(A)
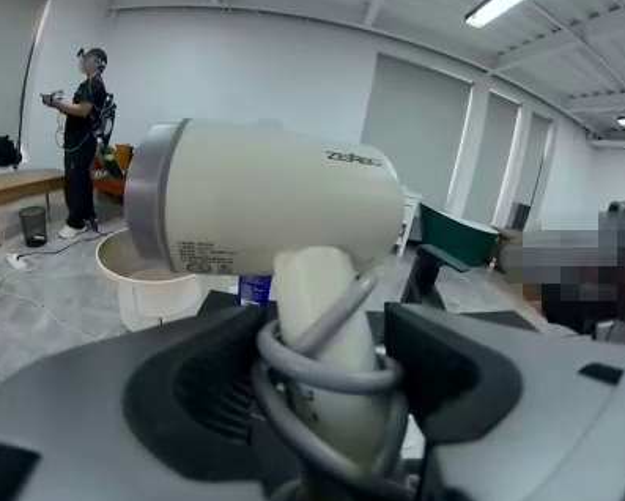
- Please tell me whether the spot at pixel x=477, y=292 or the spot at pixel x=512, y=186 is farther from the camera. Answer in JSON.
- {"value": "spot at pixel x=512, y=186"}
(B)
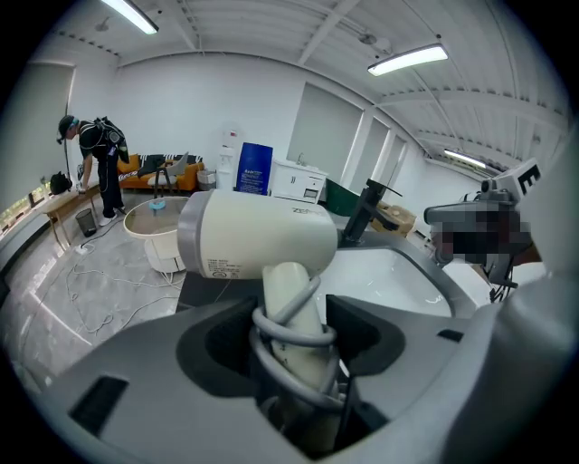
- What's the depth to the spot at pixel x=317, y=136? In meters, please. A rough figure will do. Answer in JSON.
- {"value_m": 2.5}
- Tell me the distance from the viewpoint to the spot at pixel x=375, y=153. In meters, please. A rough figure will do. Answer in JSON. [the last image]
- {"value_m": 3.0}
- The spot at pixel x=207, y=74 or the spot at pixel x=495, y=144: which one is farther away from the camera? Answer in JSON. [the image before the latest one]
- {"value": "spot at pixel x=495, y=144"}
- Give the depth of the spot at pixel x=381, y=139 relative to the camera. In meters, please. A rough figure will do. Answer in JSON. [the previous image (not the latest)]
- {"value_m": 2.7}
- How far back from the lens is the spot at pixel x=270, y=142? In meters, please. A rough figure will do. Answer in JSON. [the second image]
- {"value_m": 2.3}
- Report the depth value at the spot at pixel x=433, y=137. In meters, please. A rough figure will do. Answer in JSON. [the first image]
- {"value_m": 2.7}
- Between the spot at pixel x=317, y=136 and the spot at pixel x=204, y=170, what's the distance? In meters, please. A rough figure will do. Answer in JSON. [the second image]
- {"value_m": 2.3}
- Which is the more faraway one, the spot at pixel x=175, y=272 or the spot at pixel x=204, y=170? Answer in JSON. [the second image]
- {"value": "spot at pixel x=204, y=170"}
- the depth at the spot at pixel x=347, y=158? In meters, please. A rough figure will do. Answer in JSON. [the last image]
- {"value_m": 2.9}
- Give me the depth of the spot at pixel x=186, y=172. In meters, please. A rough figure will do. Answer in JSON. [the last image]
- {"value_m": 1.7}
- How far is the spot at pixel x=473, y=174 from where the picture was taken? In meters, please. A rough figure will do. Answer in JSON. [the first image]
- {"value_m": 2.9}
